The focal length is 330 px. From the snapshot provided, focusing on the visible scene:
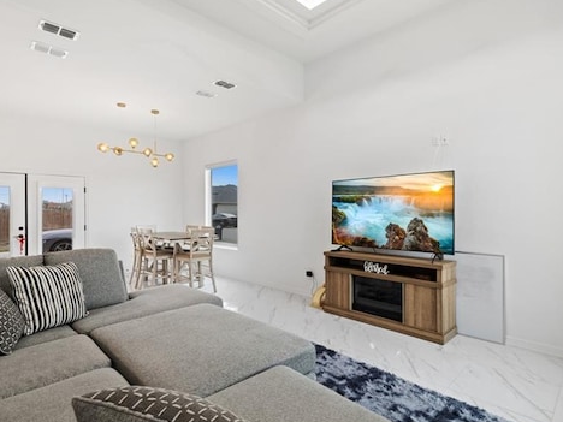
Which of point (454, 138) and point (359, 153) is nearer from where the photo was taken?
point (454, 138)

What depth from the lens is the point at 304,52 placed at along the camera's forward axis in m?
4.22

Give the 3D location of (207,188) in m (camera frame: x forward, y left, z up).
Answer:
(6.68, 1.47, 0.46)

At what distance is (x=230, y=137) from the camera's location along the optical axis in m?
6.00

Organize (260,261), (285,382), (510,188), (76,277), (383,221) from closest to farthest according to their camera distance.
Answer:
(285,382), (76,277), (510,188), (383,221), (260,261)

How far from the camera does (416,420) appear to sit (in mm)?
1818

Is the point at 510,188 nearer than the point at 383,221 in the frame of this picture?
Yes

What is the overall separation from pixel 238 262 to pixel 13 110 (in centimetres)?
414

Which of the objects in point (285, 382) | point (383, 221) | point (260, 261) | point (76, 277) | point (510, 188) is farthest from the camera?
point (260, 261)

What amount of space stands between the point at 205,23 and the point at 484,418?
4001 mm

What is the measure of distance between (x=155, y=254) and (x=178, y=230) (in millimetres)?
2470

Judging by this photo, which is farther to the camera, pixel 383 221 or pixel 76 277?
pixel 383 221

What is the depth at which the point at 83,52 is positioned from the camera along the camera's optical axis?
3.28 m

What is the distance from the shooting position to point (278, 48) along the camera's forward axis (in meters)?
4.15

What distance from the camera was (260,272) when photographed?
529 centimetres

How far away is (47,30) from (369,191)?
10.8 ft

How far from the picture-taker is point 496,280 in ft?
9.51

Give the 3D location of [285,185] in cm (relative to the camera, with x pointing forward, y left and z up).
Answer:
(487, -6, 37)

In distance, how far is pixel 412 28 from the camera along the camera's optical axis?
3.49 metres

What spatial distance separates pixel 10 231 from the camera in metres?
5.31

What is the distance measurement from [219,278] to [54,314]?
3913 mm

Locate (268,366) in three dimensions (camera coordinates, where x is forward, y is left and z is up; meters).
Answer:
(1.62, 0.06, -0.75)

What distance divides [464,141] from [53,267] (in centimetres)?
351
